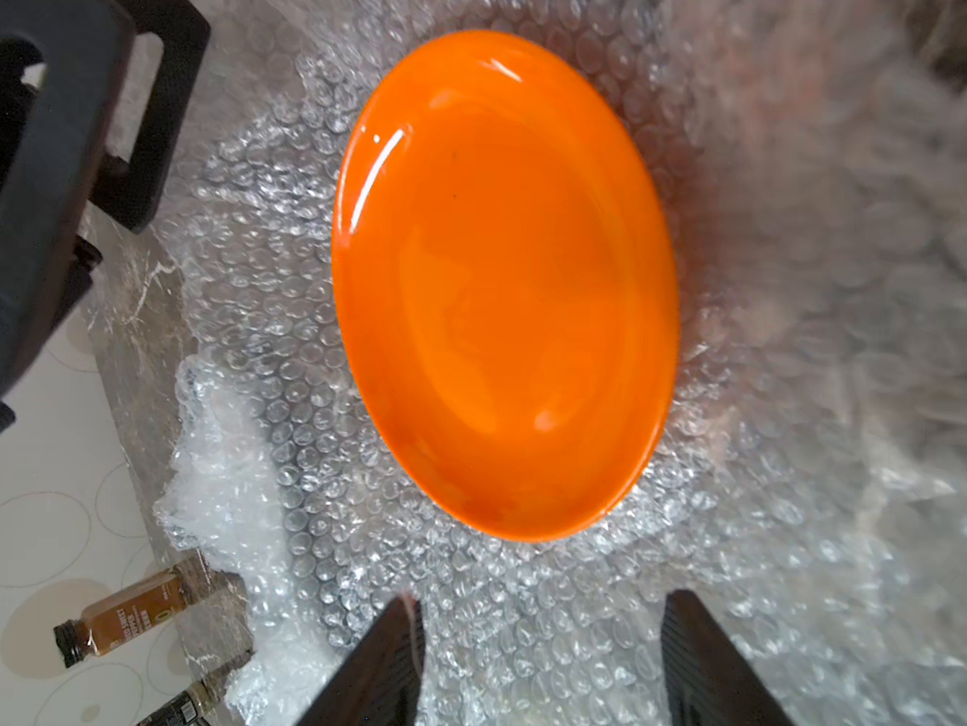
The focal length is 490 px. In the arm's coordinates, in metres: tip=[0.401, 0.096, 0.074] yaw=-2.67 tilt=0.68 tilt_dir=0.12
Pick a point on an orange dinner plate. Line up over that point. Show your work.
Orange dinner plate: at (508, 293)
Going straight down, the gripper lands at: (676, 480)
Gap right in the picture ≈ -0.059 m
Gap up in the picture ≈ 0.048 m
Picture right, in the arm's axes = (cos(yaw), sin(yaw)) = (cos(-2.67), sin(-2.67)) = (-0.891, -0.454)
Picture up, in the arm's axes = (-sin(yaw), cos(yaw)) = (0.454, -0.891)
Move = gap right × picture right + gap up × picture up = -0.059 × (-0.891, -0.454) + 0.048 × (0.454, -0.891) = (0.074, -0.016) m
Target = tip + move = (0.401, 0.096) + (0.074, -0.016) = (0.475, 0.080) m
Distance to move = √(0.074² + (-0.016)²) = 0.076 m
Lined up to begin with (within 0.02 m)? 0.076 ≥ 0.02, so no
